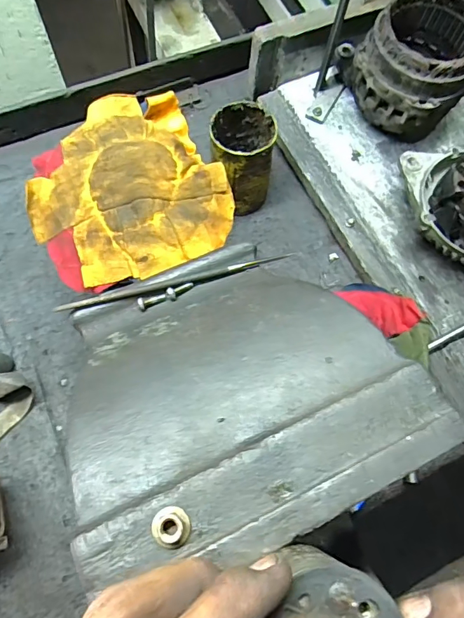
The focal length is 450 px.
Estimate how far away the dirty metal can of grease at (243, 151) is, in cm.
53.2
